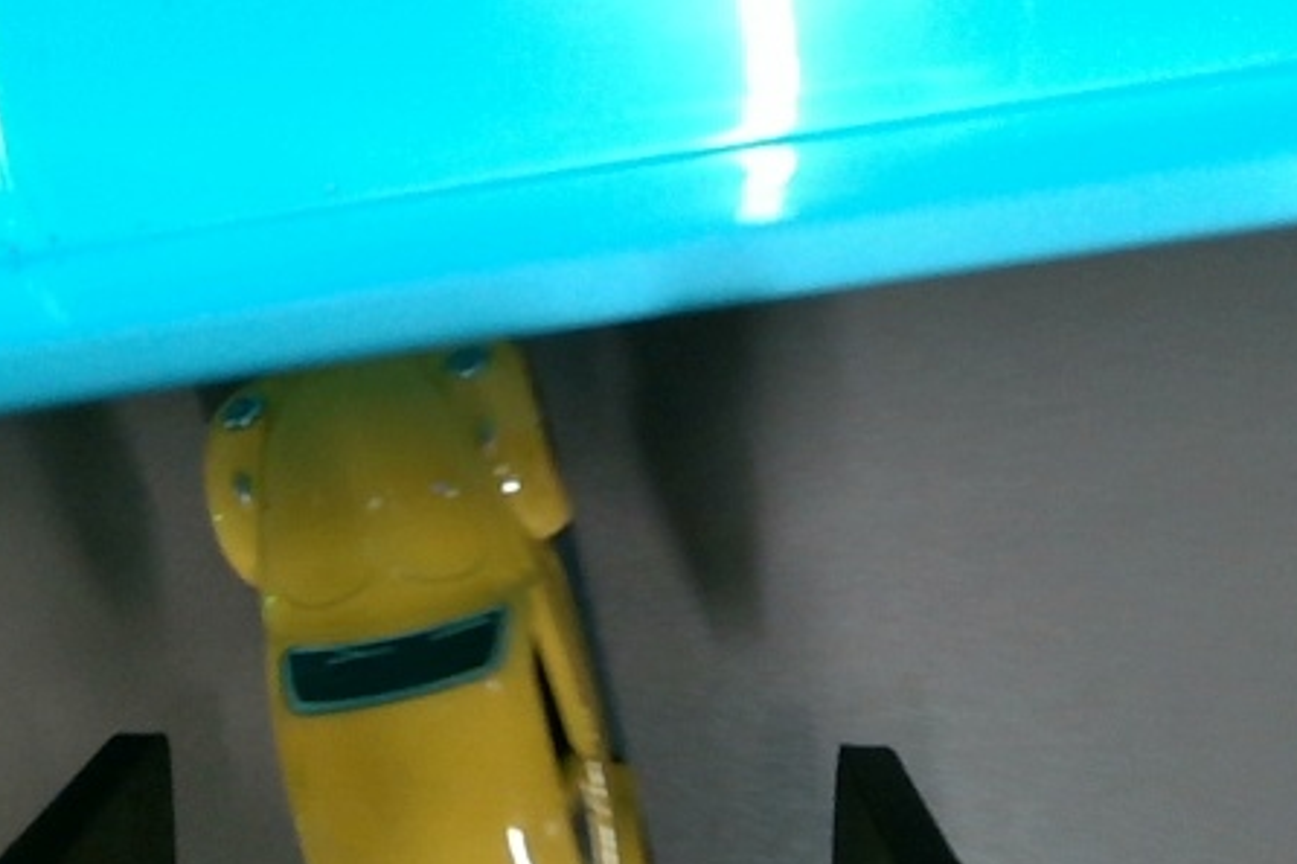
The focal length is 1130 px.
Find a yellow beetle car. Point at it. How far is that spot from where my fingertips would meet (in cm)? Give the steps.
Where the fingertips would meet: pixel (505, 808), depth ≈ 16.4 cm
Yellow beetle car: pixel (388, 501), depth ≈ 14.9 cm
Forward = object depth - fingertip depth = 14.9 - 16.4 = -1.5 cm
Right of the fingertips ≈ -1.4 cm
Down from the fingertips ≈ -4.6 cm
Total distance = √(forward² + right² + down²) = √((-1.5)² + (-1.4)² + (-4.6)²) = 5.0 cm
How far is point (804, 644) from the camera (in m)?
0.177
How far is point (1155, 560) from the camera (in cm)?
17.4
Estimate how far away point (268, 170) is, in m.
0.167
